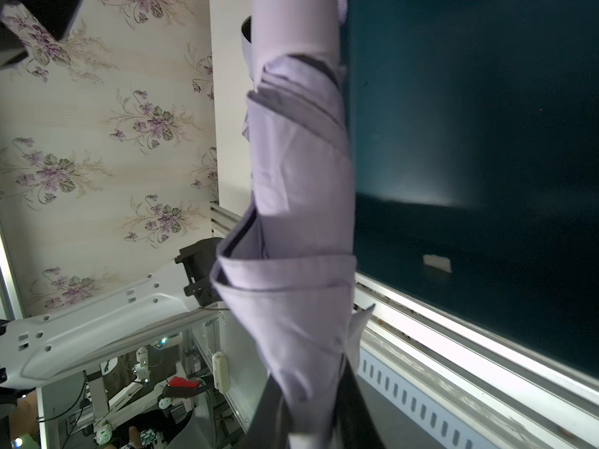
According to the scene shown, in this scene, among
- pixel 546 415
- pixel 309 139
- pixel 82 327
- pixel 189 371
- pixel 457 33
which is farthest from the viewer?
pixel 189 371

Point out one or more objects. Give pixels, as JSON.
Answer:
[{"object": "folded lilac umbrella", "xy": [295, 194]}]

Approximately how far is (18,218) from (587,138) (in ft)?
2.390

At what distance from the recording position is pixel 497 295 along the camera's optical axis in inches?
4.38

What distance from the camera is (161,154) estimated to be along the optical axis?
1.928 ft

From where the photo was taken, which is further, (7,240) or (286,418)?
(7,240)

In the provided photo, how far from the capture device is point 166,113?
0.576 metres

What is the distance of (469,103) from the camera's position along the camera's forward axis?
5.42 inches

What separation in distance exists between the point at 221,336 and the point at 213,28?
0.714 meters

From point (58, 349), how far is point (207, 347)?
0.634 m

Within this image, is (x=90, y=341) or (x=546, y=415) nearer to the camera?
(x=546, y=415)

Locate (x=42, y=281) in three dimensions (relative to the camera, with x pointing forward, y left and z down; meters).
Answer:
(0.507, 0.502, 0.105)

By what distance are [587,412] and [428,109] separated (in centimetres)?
22.1

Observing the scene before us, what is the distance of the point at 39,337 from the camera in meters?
0.287

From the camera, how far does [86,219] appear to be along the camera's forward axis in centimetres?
52.9

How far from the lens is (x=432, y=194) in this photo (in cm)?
16.2

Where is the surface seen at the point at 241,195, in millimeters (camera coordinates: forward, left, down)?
(527, 120, -57)

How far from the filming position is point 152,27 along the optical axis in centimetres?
53.0
